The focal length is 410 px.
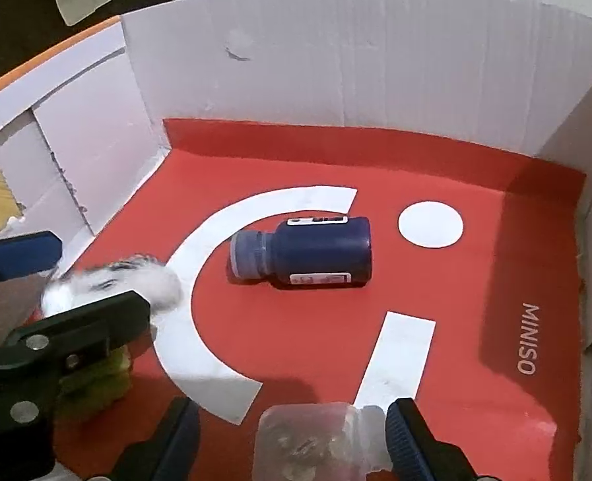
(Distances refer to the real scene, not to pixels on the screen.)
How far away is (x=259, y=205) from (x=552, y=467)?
0.17m

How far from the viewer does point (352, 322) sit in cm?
14.9

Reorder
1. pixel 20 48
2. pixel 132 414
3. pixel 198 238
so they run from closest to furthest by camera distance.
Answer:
pixel 132 414 → pixel 198 238 → pixel 20 48

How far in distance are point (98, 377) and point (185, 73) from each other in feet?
0.56

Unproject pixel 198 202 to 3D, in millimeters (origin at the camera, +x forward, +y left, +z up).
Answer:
(216, 52, 21)

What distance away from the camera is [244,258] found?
15.8cm

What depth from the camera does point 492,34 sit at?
0.14 metres

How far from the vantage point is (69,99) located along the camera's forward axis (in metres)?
0.18

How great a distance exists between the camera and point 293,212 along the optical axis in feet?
0.65

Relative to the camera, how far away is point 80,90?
0.19 meters

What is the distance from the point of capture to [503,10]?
0.434 feet

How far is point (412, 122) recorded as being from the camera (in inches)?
7.35

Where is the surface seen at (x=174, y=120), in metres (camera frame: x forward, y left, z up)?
(0.238, 0.074, 0.077)

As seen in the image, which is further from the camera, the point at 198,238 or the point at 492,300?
the point at 198,238

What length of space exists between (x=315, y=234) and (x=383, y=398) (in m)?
0.06

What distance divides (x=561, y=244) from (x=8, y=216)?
36.7cm

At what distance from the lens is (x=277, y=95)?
0.678ft

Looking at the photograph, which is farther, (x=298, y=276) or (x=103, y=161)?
(x=103, y=161)

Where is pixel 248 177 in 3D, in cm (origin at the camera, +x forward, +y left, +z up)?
(22.4, 2.6, 3.6)

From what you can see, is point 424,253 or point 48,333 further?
point 424,253

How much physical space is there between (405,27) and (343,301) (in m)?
0.12

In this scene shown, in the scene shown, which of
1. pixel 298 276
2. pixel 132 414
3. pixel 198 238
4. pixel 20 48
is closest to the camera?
pixel 132 414

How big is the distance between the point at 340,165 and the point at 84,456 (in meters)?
0.18
